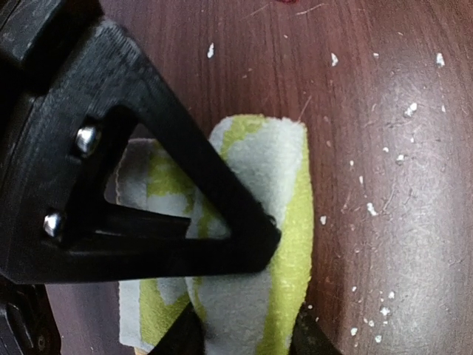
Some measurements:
The hand-frame displacement from the fingertips to the towel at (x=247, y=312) is 0.000 metres right, 0.017 metres up and 0.012 metres back.
